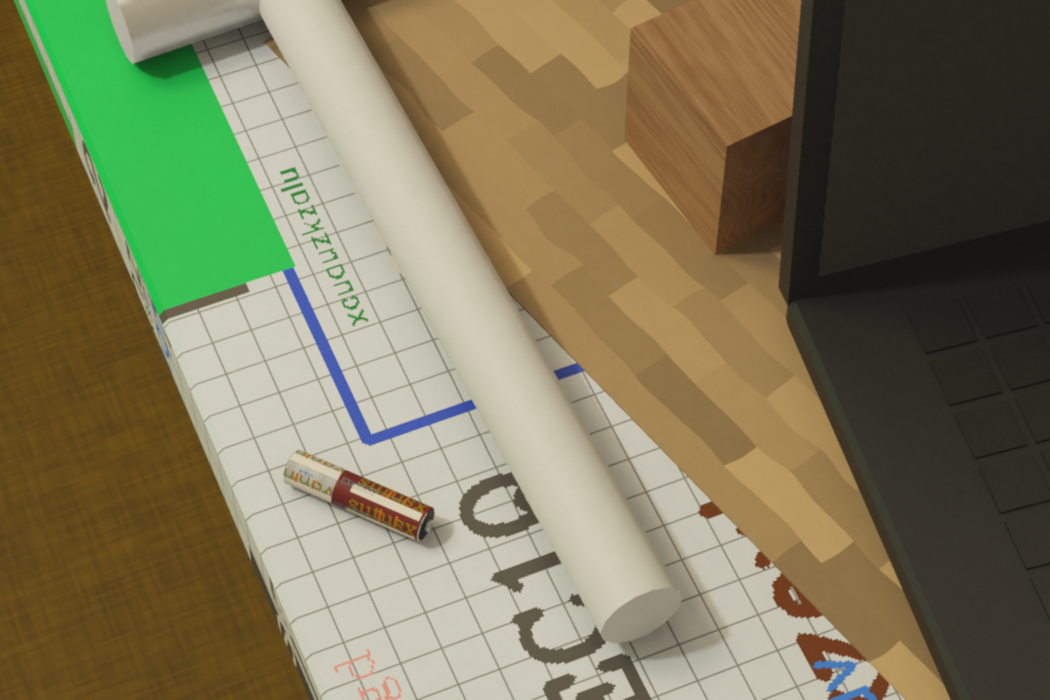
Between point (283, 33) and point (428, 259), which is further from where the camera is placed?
point (283, 33)

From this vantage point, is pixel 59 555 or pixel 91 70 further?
pixel 59 555

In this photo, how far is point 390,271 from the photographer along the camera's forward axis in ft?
2.707

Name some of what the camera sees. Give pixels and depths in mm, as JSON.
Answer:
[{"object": "block", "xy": [716, 111], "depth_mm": 793}]

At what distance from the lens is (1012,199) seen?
0.798 m

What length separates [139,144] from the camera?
2.798 feet

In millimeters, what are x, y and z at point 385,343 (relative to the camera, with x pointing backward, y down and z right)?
(-810, -2, -42)

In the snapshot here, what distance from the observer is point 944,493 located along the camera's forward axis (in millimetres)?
766

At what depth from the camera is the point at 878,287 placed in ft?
2.648

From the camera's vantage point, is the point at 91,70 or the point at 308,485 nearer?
the point at 308,485

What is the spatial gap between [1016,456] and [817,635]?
0.258ft

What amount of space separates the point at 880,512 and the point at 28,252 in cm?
122.1

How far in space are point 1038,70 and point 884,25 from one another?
0.058 meters

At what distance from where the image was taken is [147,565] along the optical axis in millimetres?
1752

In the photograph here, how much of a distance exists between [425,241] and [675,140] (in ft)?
0.272

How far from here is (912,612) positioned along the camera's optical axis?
29.74 inches

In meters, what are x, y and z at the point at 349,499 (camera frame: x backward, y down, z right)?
(-0.769, 0.042, -0.050)

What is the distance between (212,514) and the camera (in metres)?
1.774
